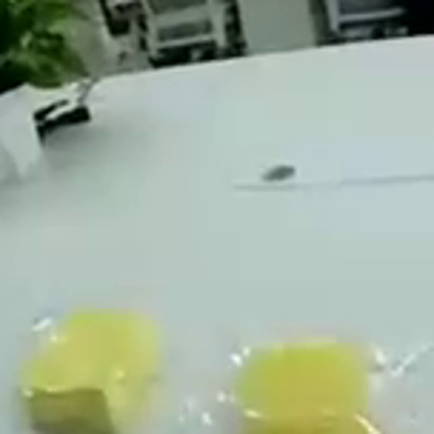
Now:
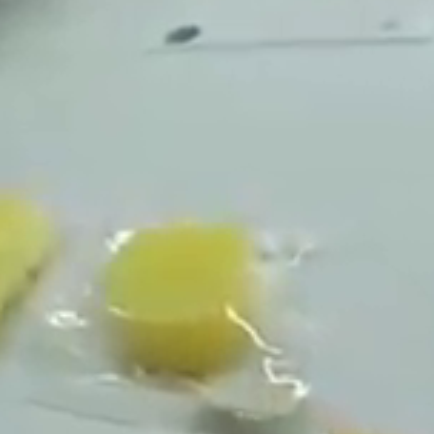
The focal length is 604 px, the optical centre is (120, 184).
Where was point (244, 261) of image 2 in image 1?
[360, 371]
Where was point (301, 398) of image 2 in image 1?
out of view
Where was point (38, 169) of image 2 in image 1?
[152, 291]
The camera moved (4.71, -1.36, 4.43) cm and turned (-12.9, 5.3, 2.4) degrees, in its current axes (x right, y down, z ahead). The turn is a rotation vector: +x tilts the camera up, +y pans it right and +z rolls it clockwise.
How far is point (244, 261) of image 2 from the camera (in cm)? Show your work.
Match in image 1: (360, 371)
Lens distortion: too large to triangulate
Estimated depth ≈ 28.8 cm
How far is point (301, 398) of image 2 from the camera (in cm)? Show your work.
Match in image 1: out of view, so can't triangulate
Estimated depth ≈ 26.0 cm
